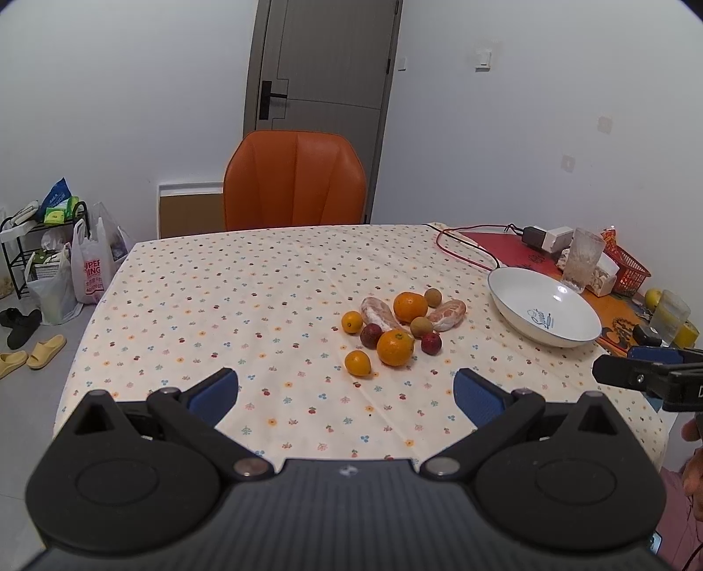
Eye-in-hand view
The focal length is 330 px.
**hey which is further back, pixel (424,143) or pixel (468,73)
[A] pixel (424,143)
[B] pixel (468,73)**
A

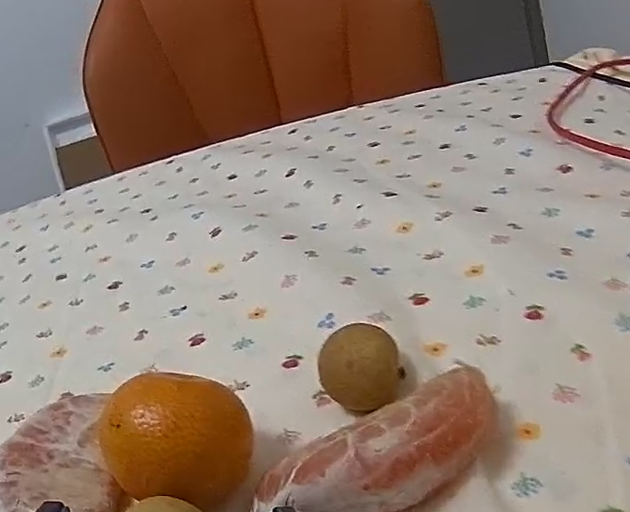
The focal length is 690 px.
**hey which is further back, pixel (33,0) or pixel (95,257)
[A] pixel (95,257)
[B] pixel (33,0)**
B

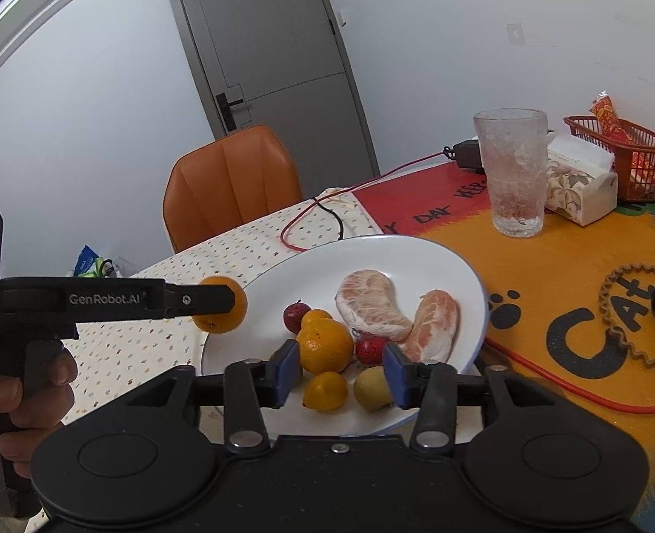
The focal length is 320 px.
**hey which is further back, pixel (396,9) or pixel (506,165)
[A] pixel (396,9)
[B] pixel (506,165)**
A

